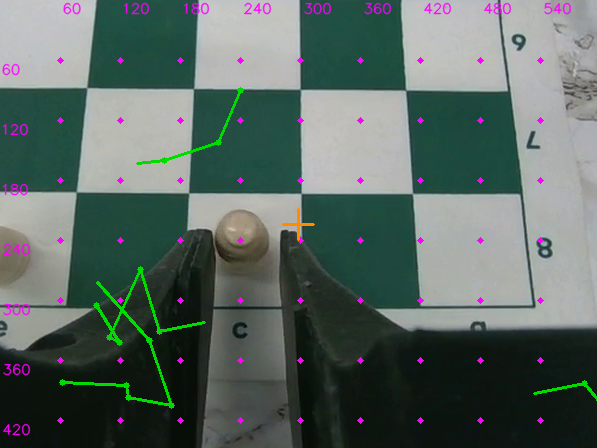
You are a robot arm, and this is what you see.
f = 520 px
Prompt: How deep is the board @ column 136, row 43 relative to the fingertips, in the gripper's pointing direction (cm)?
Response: 7 centimetres.

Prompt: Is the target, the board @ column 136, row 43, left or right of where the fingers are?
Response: Left.

